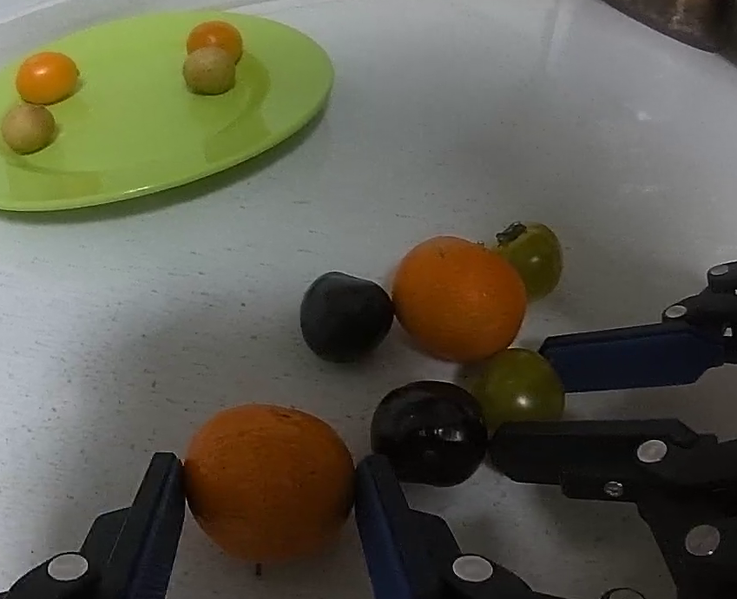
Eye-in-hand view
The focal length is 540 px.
Question: In three-dimensional space, how far apart are pixel (544, 523) and pixel (413, 392)? [centimeters]
Answer: 5.6

Question: Figure out the depth difference between pixel (240, 240) and the closer pixel (544, 523)
[centimeters]
Answer: 6.0

Question: Does pixel (115, 462) or pixel (562, 172) sit farther from the camera?
Answer: pixel (562, 172)

